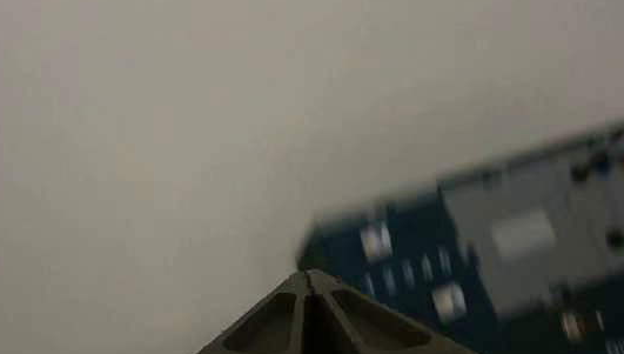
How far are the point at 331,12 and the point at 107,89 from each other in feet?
0.78

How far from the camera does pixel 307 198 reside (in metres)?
0.46

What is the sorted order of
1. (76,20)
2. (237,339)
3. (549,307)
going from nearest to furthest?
1. (237,339)
2. (549,307)
3. (76,20)

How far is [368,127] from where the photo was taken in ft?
1.60

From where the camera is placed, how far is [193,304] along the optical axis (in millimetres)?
408

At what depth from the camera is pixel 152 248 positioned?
417mm

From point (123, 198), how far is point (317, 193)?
16.9 centimetres

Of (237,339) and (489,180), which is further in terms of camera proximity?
(489,180)

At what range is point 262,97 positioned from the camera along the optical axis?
477 mm

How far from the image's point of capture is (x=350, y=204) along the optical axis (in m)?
0.46

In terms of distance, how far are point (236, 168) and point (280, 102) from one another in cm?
7.5

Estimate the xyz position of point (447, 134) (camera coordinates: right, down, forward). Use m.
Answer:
(0.128, -0.040, 0.500)

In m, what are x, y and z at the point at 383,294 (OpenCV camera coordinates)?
(0.047, 0.078, 0.336)

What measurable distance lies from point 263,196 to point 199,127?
0.09m

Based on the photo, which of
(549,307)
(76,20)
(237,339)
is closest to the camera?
(237,339)

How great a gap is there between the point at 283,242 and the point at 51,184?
0.674ft

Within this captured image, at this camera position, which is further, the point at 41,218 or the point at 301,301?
the point at 41,218

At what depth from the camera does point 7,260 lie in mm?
391

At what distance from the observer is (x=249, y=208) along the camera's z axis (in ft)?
1.46

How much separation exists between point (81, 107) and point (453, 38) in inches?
14.66

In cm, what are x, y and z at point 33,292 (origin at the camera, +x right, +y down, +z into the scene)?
(-22.3, 9.2, 38.7)

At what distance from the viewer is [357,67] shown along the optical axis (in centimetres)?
51.1
